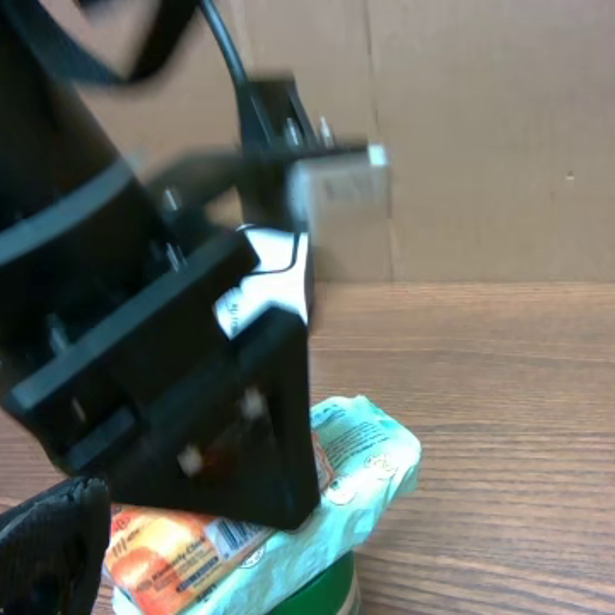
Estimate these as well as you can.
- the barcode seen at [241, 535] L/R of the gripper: left
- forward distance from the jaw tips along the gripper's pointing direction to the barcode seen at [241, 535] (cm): 5.8
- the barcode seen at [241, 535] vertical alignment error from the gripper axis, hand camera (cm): down 6.9
